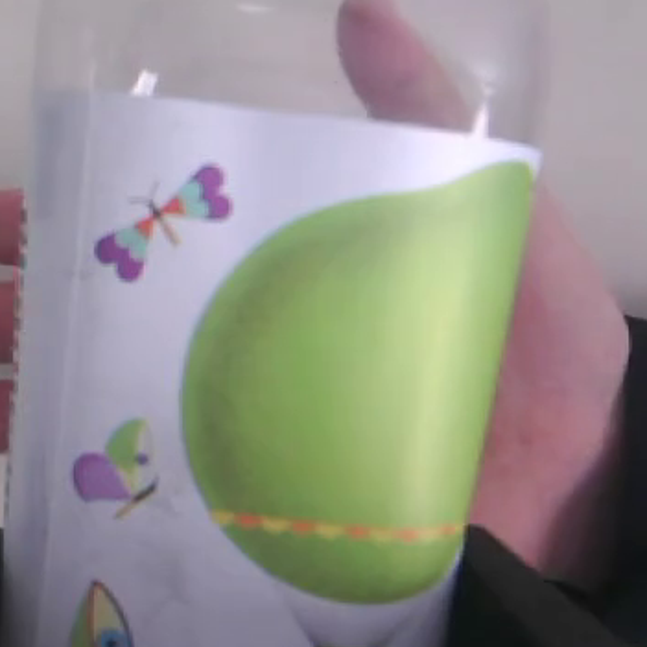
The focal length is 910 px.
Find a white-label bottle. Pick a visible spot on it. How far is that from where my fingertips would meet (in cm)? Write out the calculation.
Where the fingertips would meet: at (212, 583), depth ≈ 12.0 cm
White-label bottle: at (286, 155), depth ≈ 9.3 cm
Ahead = object depth - fingertip depth = 9.3 - 12.0 = -2.7 cm
Right of the fingertips ≈ 0.8 cm
Down from the fingertips ≈ -5.1 cm
Straight-line distance = √(ahead² + right² + down²) = √((-2.7)² + 0.8² + (-5.1)²) = 5.8 cm
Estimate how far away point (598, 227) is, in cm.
29.3
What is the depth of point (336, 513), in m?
0.10
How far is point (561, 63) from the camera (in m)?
0.29
